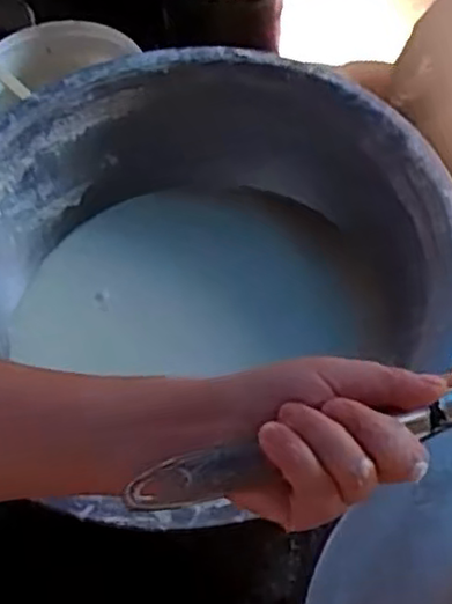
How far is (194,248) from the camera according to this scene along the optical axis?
1.041 metres

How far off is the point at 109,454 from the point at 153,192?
716 millimetres

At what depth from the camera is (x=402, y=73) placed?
226.4cm

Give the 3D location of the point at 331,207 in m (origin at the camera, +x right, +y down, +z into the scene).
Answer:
(0.135, -0.120, 1.032)

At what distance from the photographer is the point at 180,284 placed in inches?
40.50

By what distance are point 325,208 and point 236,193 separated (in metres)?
0.119

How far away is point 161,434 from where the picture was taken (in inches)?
14.99

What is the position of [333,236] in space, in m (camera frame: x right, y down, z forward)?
(0.138, -0.083, 1.032)

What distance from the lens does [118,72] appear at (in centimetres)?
98.7

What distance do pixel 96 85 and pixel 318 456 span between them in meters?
0.744

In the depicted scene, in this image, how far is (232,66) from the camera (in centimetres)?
98.2

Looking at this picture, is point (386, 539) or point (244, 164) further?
point (244, 164)

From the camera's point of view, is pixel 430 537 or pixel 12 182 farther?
pixel 12 182

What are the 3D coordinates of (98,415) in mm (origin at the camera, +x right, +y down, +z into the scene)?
(-62, 55, 390)

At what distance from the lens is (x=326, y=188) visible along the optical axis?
40.39 inches

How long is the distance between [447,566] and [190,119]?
671 mm

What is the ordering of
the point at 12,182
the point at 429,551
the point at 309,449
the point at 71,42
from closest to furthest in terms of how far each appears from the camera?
the point at 309,449
the point at 429,551
the point at 12,182
the point at 71,42

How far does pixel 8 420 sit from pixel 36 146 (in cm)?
64.0

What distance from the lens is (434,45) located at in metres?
2.127

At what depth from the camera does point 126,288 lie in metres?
1.017

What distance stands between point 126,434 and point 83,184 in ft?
2.316

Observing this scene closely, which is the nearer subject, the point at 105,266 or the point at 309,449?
the point at 309,449

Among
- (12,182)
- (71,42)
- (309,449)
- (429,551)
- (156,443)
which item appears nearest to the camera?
(309,449)
